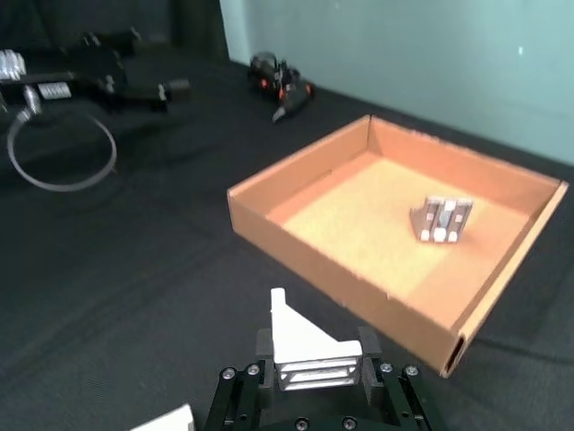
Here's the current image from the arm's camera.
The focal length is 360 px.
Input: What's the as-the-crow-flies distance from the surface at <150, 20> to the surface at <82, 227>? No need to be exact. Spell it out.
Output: Sixty-five centimetres.
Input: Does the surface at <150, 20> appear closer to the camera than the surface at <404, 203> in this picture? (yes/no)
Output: No.
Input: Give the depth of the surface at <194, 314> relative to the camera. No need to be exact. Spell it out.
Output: Twenty-five centimetres.
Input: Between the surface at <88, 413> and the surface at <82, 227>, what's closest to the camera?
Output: The surface at <88, 413>.
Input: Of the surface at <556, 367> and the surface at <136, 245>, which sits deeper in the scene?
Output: The surface at <136, 245>.
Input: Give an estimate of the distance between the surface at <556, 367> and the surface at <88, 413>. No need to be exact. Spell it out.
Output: Twenty-eight centimetres.
